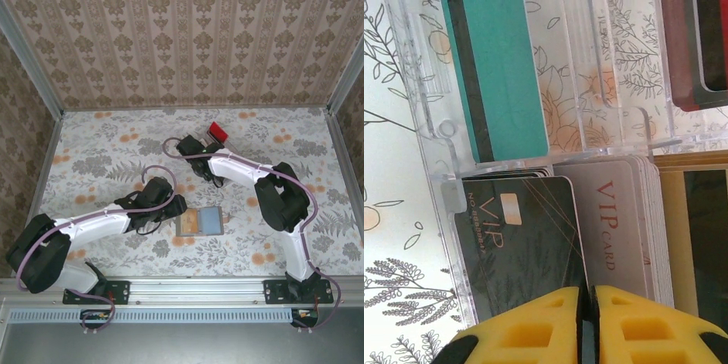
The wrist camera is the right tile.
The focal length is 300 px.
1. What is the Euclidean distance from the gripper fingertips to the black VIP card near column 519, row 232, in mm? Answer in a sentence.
The separation between the fingertips and the black VIP card near column 519, row 232 measures 31 millimeters.
